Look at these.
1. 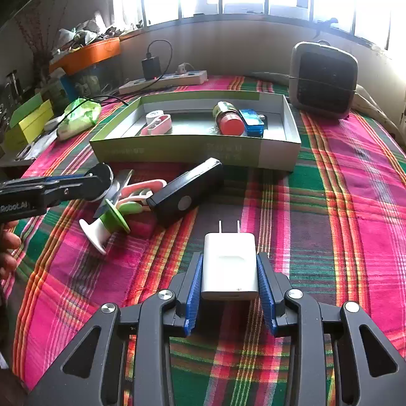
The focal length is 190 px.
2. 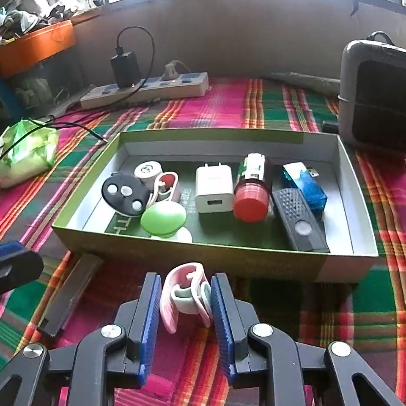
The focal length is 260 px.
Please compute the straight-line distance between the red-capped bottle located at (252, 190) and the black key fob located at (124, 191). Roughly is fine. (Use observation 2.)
Approx. 11 cm

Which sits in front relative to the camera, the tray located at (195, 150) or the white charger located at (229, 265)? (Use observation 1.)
The white charger

